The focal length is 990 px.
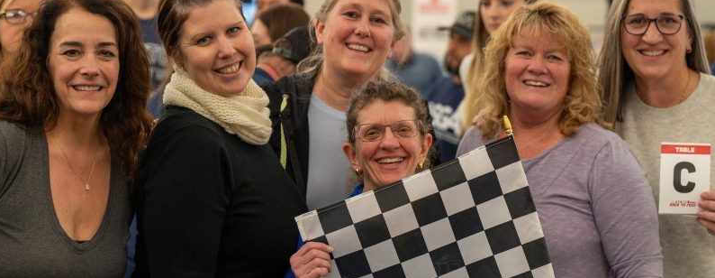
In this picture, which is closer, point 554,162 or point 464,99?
point 554,162

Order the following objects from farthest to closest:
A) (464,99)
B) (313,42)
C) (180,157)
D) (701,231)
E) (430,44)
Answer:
(430,44) > (464,99) > (313,42) > (701,231) > (180,157)

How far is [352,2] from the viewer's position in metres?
3.23

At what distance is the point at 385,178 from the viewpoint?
2.69 metres

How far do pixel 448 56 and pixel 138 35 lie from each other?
3.72m

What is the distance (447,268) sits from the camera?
259 centimetres

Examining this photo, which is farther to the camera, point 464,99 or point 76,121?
point 464,99

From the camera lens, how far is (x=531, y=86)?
288 centimetres

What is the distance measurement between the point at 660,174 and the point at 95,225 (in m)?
1.55

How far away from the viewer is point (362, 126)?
2729mm

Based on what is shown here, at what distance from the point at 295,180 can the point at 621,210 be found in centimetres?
97

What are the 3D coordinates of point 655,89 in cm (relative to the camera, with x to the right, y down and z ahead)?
(93, -15, 310)

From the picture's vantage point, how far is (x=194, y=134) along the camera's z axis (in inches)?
97.1

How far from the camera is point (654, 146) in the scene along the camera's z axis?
3.05 meters

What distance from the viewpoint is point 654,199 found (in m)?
2.89

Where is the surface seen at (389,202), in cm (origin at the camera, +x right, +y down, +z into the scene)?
(8, 16, 256)

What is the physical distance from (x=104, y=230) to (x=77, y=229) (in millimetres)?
70

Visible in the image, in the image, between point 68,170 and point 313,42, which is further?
point 313,42

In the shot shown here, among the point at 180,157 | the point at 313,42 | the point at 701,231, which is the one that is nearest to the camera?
the point at 180,157

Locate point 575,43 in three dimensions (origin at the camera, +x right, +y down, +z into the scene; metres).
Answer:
(0.63, -0.27, 2.87)

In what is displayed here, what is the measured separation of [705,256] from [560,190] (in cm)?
55

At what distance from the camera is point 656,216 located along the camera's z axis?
276 centimetres

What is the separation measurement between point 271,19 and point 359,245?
251 centimetres
